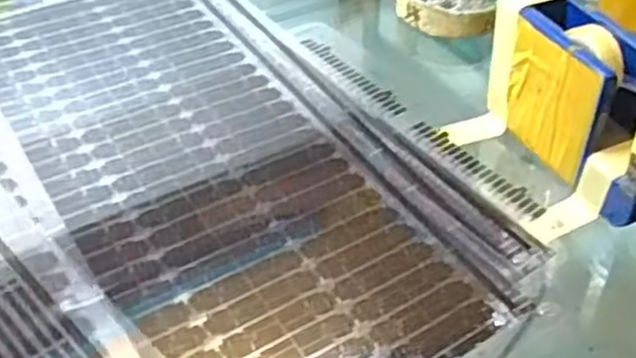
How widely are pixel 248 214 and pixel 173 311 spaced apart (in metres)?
0.071

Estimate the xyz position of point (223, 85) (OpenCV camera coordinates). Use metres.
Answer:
(-0.057, -0.059, 0.498)

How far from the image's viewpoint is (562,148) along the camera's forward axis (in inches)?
16.26

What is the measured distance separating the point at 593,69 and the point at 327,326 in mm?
186

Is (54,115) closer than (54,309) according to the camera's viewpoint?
No

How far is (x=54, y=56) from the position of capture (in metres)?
0.529

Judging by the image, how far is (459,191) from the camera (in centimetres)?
41.8

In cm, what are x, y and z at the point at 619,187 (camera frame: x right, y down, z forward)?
(16.0, 0.5, 37.8)

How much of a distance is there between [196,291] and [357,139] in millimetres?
138

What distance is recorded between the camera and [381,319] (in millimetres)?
355

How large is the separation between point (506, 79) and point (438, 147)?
0.193 ft

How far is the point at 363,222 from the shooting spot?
40.3 cm

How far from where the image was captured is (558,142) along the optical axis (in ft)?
1.358

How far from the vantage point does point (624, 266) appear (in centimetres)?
59.5

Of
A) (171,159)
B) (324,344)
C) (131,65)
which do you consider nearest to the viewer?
(324,344)

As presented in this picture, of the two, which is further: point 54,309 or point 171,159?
point 171,159

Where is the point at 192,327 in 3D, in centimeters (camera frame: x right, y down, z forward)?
(-5.5, 6.8, 35.7)

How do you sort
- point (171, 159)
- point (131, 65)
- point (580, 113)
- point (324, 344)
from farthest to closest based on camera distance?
1. point (131, 65)
2. point (171, 159)
3. point (580, 113)
4. point (324, 344)

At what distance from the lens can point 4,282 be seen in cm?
38.4

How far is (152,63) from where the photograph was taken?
0.520 metres

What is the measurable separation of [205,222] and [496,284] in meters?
0.155

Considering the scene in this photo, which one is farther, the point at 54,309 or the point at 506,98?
the point at 506,98

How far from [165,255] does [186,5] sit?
0.809ft
